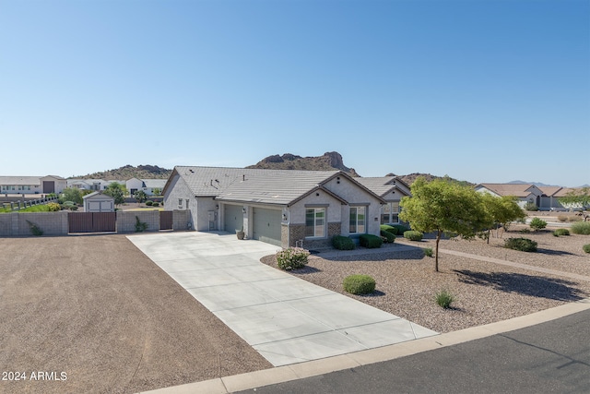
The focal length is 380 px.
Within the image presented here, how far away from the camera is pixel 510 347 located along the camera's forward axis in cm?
955

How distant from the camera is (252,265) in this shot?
18.9 meters

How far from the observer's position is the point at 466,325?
1116 centimetres

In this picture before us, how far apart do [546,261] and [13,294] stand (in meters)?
25.3

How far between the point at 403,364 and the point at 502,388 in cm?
195

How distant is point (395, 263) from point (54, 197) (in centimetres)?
7955

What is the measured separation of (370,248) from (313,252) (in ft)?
13.3

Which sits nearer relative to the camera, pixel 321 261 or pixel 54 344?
pixel 54 344

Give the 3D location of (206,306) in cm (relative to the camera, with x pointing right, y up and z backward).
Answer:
(-287, -353, -1233)

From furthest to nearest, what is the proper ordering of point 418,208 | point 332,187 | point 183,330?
point 332,187 > point 418,208 > point 183,330

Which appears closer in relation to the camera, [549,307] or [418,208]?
[549,307]

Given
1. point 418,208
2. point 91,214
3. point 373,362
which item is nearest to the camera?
point 373,362

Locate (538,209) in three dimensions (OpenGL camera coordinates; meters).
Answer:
(46.28, -2.45, -72.62)

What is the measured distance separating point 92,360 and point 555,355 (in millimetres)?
10620

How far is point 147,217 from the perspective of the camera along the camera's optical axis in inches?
1253

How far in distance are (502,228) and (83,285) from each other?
35.2m

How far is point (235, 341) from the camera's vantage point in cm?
956

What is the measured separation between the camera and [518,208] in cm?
2734

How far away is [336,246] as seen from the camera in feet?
77.6

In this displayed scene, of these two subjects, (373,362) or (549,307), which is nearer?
(373,362)

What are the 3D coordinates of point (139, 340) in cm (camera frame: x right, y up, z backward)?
(-382, -354, -941)

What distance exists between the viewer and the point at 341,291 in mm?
14516

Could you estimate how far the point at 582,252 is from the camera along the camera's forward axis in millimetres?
25031
